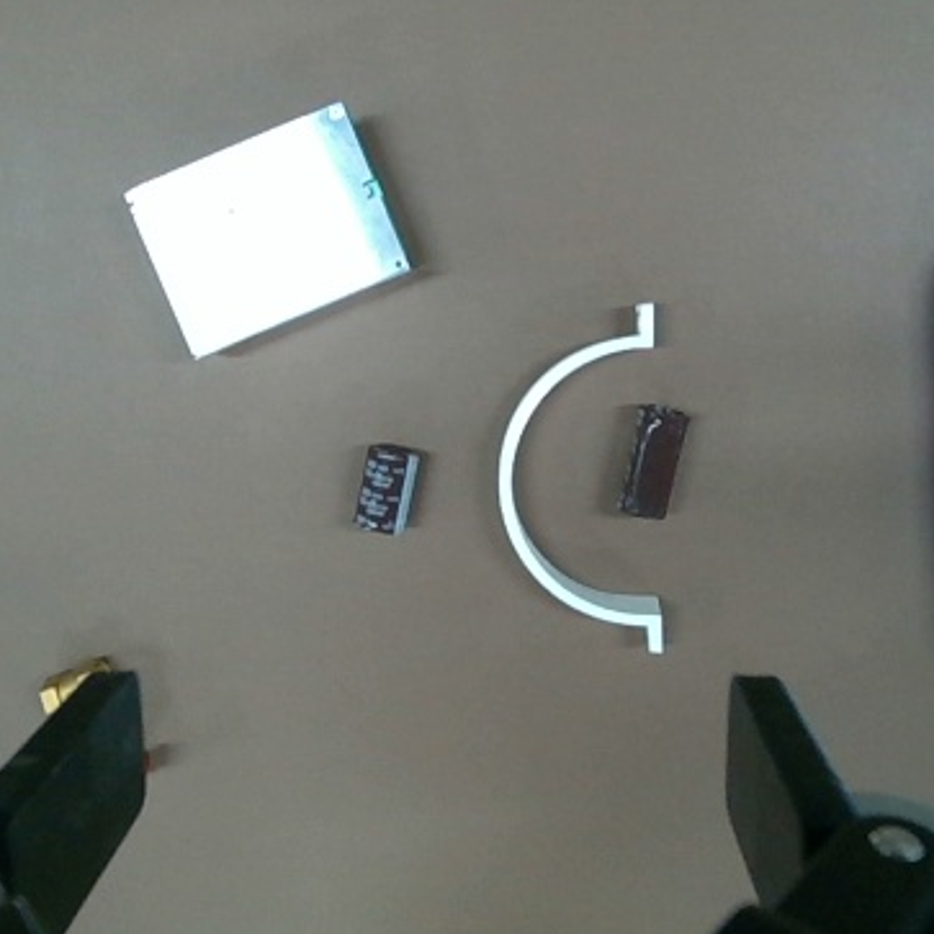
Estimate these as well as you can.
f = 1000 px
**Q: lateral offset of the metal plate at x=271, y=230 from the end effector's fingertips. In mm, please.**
Left: 113 millimetres.

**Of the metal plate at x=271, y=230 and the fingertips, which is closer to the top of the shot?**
The metal plate at x=271, y=230.

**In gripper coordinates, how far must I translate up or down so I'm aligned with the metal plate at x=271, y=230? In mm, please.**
Up: 95 millimetres.

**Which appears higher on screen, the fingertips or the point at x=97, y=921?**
The fingertips.

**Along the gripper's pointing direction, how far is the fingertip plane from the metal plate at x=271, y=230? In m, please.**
0.387 metres.

